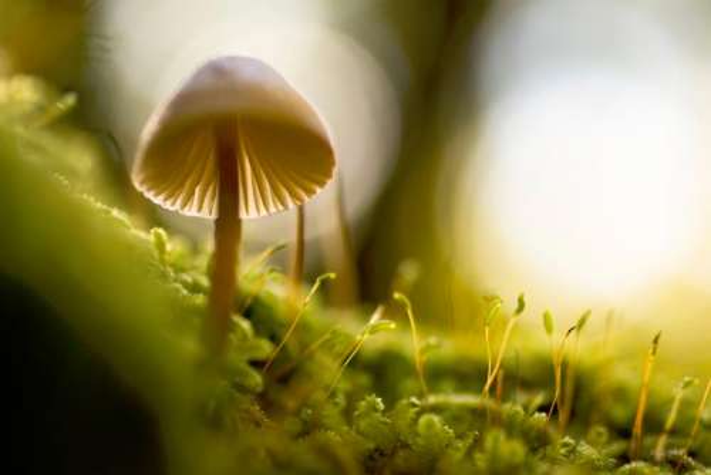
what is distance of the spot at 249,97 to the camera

10.8 centimeters

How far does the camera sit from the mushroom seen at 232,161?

11.7 centimeters

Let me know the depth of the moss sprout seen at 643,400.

12.0 centimeters

